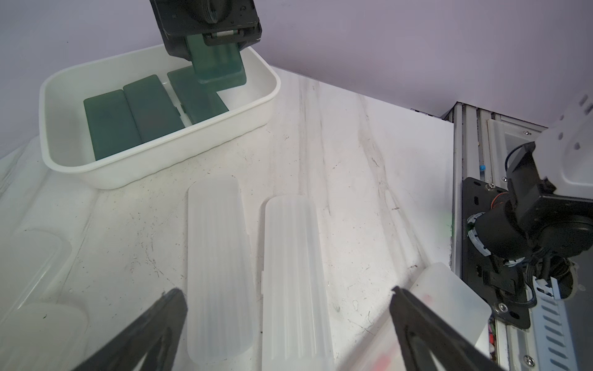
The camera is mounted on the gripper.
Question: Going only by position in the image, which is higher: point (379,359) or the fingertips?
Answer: the fingertips

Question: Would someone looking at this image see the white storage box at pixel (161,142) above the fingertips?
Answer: yes

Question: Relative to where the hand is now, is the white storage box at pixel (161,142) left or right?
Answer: left

